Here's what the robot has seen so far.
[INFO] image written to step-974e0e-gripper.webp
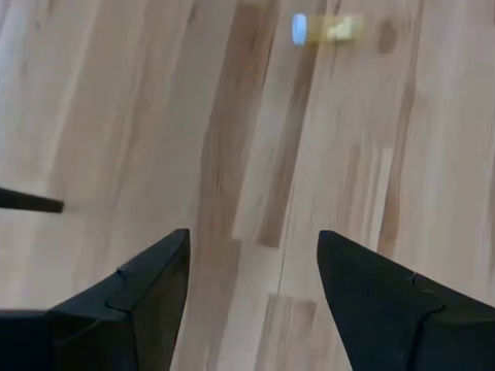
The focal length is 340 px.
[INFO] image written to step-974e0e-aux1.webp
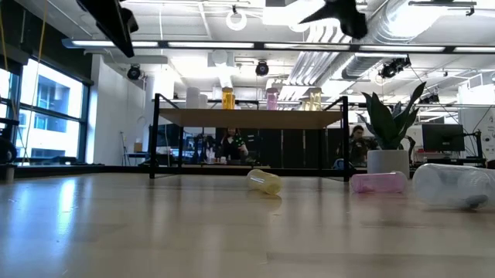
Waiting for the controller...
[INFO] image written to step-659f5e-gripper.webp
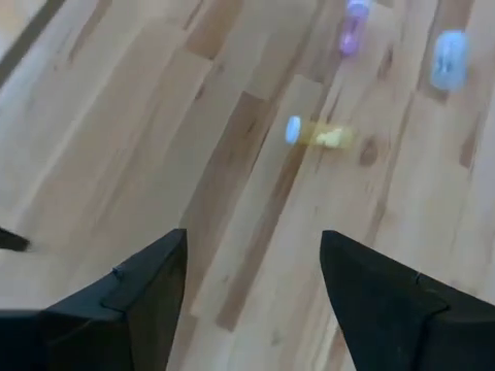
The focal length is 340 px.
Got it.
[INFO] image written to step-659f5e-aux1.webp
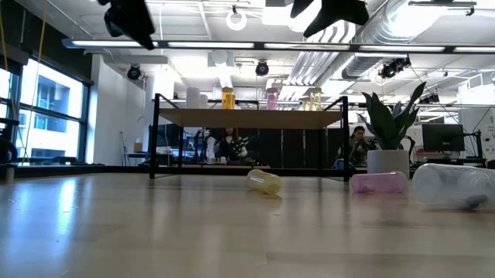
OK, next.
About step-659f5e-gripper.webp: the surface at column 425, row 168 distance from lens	37.9 cm.
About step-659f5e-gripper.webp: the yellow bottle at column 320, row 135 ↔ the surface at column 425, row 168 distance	12.3 cm.
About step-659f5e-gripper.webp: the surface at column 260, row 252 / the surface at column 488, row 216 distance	25.7 cm.
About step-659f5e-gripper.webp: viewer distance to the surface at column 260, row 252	33.1 cm.
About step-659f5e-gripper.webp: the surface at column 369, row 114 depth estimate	38.6 cm.
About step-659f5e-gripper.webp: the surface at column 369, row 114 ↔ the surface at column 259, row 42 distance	15.1 cm.
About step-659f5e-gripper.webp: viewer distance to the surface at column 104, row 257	30.8 cm.
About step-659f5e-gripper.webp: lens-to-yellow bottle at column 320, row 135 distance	37.1 cm.
